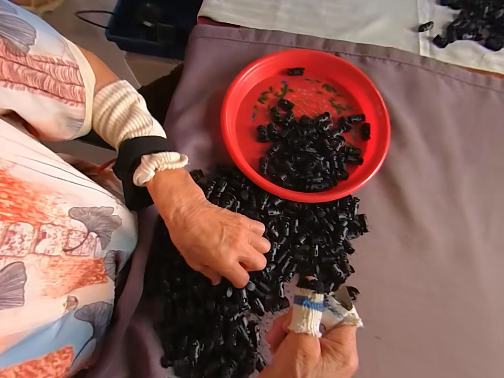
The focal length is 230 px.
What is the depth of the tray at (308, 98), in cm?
36.5
